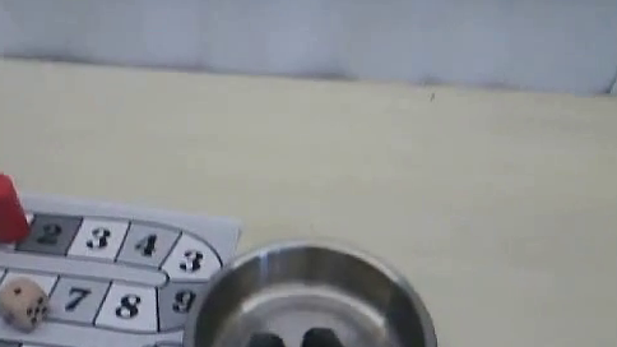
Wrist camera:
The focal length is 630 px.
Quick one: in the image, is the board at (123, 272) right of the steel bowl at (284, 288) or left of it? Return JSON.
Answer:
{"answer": "left"}
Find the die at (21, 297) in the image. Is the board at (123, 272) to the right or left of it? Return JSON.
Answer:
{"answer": "right"}
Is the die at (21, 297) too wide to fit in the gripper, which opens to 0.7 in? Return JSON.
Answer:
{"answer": true}
